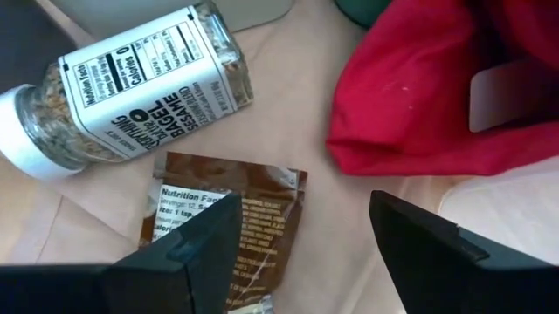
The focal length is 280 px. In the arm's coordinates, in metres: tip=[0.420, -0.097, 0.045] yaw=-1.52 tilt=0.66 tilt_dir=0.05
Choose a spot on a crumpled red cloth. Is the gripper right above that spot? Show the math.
Crumpled red cloth: at (454, 78)
Going straight down, the gripper lands at: (300, 214)
Offset right in the image: about 0.075 m
Offset up in the image: about 0.063 m
Image right, in the arm's axes = (cos(yaw), sin(yaw)) = (cos(-1.52), sin(-1.52)) = (0.051, -0.999)
Image up, in the arm's axes = (-sin(yaw), cos(yaw)) = (0.999, 0.051)
Move = offset right * image right + offset up * image up = 0.075 * (0.051, -0.999) + 0.063 * (0.999, 0.051) = (0.067, -0.072) m
Target = tip + move = (0.420, -0.097) + (0.067, -0.072) = (0.487, -0.169) m
Distance to move = sqrt(0.067^2 + (-0.072)^2) = 0.098 m
Lined up (within 0.02 m)? 0.098 >= 0.02, so no
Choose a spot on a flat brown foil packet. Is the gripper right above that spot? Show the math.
Flat brown foil packet: at (267, 226)
Going straight down, the gripper lands at: (300, 214)
Offset right in the image: about -0.016 m
Offset up in the image: about -0.005 m
Image right, in the arm's axes = (cos(yaw), sin(yaw)) = (cos(-1.52), sin(-1.52)) = (0.051, -0.999)
Image up, in the arm's axes = (-sin(yaw), cos(yaw)) = (0.999, 0.051)
Move = offset right * image right + offset up * image up = -0.016 * (0.051, -0.999) + (-0.005) * (0.999, 0.051) = (-0.006, 0.016) m
Target = tip + move = (0.420, -0.097) + (-0.006, 0.016) = (0.414, -0.081) m
Distance to move = sqrt((-0.006)^2 + 0.016^2) = 0.017 m
Lined up (within 0.02 m)? 0.017 < 0.02, so yes
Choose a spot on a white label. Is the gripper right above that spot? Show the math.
White label: at (131, 87)
Going straight down, the gripper lands at: (300, 214)
Offset right in the image: about -0.073 m
Offset up in the image: about 0.050 m
Image right, in the arm's axes = (cos(yaw), sin(yaw)) = (cos(-1.52), sin(-1.52)) = (0.051, -0.999)
Image up, in the arm's axes = (-sin(yaw), cos(yaw)) = (0.999, 0.051)
Move = offset right * image right + offset up * image up = -0.073 * (0.051, -0.999) + 0.050 * (0.999, 0.051) = (0.046, 0.075) m
Target = tip + move = (0.420, -0.097) + (0.046, 0.075) = (0.466, -0.022) m
Distance to move = sqrt(0.046^2 + 0.075^2) = 0.088 m
Lined up (within 0.02 m)? 0.088 >= 0.02, so no
